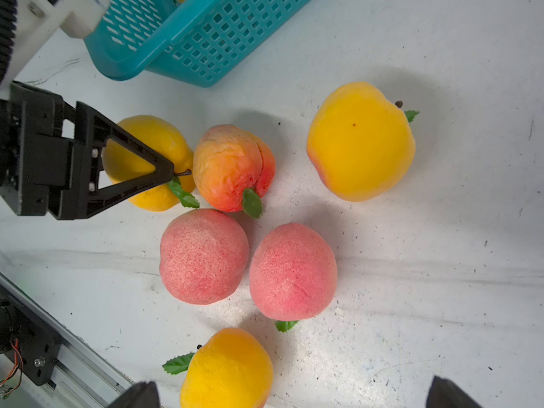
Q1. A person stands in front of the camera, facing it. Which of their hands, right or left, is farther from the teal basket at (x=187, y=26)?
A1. left

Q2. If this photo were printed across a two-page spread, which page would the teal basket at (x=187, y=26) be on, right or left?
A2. left

